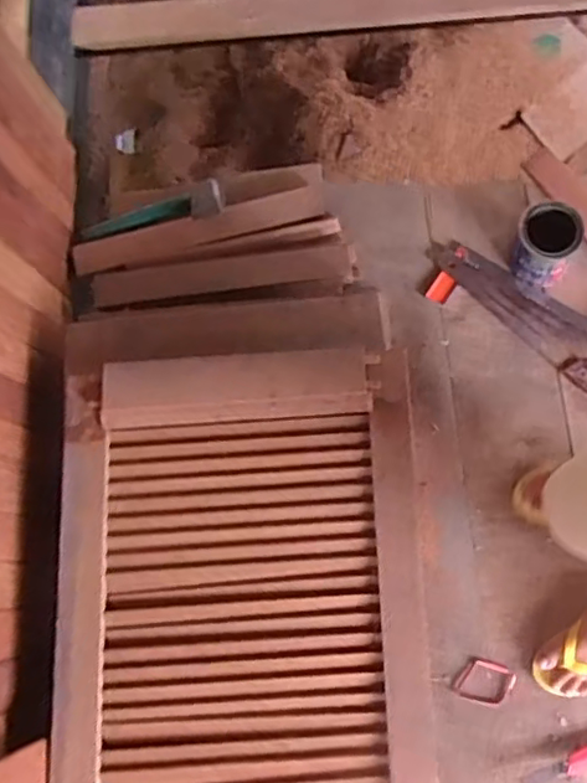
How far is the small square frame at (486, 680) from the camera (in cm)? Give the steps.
Endpoints: (458, 673), (510, 692)
Actual size ≈ 9.1 cm
Size in the image = sqrt((510 - 458)^2 + (692 - 673)^2) = 55 px
Focal length ≈ 700 px
Depth = focal length * actual size / size in the image = 700 * 9.1 / 55 = 115.8 cm
